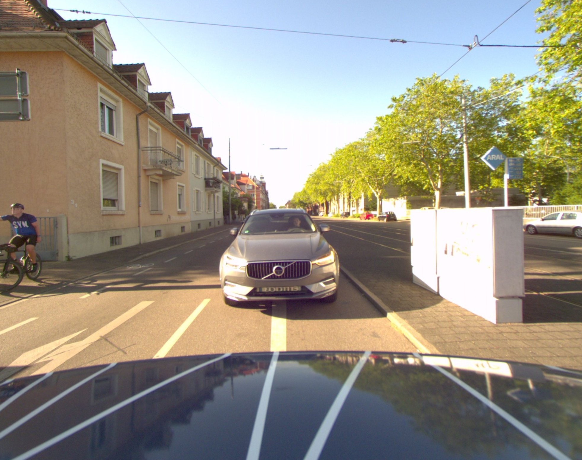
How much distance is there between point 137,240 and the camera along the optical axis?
43.7ft

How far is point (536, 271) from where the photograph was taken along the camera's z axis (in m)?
6.81

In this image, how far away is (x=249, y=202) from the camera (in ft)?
227

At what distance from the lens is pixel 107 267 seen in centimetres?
884

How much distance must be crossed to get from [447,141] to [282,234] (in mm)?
33488

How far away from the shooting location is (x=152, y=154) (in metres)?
15.5

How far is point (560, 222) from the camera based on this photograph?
15570mm

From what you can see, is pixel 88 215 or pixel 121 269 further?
pixel 88 215

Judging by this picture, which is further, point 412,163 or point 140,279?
point 412,163

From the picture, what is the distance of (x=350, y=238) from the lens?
1539 cm

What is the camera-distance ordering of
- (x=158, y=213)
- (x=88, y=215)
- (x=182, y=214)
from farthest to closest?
(x=182, y=214)
(x=158, y=213)
(x=88, y=215)

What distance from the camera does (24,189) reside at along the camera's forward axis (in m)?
8.66

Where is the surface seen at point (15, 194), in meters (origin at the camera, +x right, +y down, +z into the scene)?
(-9.41, -1.21, 8.66)

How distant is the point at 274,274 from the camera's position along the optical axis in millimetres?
3802

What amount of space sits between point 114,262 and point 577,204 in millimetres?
31779

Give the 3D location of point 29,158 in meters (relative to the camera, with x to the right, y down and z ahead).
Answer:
(-8.90, -2.40, 8.58)

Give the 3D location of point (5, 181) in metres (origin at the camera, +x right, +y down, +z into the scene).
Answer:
(-9.71, -1.66, 8.59)

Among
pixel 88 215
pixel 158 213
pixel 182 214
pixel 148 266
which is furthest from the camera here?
pixel 182 214

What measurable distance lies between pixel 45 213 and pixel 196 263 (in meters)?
5.39

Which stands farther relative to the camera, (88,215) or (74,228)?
(88,215)

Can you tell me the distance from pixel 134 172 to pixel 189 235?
7515 millimetres

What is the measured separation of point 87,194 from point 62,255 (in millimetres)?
2460

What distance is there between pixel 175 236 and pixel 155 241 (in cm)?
297
